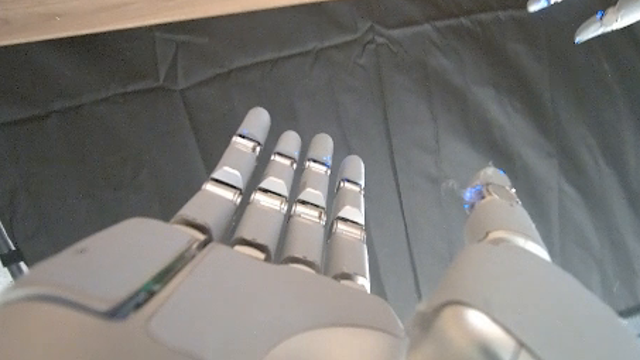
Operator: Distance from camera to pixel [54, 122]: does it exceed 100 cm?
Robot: no
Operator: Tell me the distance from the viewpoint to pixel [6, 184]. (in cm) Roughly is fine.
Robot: 59
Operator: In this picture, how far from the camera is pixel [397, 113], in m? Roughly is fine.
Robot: 0.66
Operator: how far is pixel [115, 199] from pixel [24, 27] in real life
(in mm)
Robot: 280
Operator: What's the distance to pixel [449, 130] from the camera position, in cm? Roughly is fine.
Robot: 68
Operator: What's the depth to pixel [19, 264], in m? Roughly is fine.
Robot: 0.62
